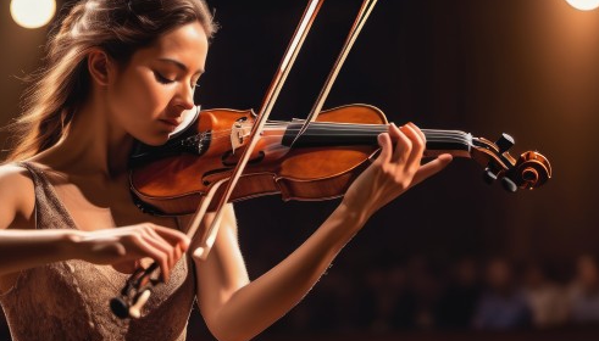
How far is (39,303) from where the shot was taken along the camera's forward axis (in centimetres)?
306

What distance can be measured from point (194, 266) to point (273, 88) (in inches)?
15.2

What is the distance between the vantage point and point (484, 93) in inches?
564

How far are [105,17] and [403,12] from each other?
11.0 meters

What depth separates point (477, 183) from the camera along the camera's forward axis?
14.4m

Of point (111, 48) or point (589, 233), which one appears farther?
point (589, 233)

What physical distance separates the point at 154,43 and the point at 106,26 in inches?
5.6

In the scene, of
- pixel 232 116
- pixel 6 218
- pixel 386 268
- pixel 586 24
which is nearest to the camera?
pixel 6 218

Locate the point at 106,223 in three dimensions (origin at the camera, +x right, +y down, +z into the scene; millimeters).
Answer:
(-334, 92, 3260)

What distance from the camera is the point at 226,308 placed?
319 centimetres

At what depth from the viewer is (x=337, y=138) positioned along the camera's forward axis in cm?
332

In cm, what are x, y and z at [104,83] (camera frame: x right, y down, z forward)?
(-34, -15, 326)

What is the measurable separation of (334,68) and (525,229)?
436 inches

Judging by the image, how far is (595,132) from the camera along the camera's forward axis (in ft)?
46.7

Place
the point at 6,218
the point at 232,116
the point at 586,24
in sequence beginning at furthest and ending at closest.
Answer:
the point at 586,24, the point at 232,116, the point at 6,218

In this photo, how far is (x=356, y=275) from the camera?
11401 mm

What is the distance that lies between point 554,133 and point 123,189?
11116mm

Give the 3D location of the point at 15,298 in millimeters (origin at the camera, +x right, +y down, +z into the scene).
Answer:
(-469, 213, 3105)

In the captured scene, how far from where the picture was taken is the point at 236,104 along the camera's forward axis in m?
14.6

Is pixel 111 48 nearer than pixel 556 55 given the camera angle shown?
Yes

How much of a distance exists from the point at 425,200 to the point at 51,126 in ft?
36.7

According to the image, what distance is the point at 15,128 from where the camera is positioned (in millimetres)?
3488

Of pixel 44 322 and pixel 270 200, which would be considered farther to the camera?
pixel 270 200
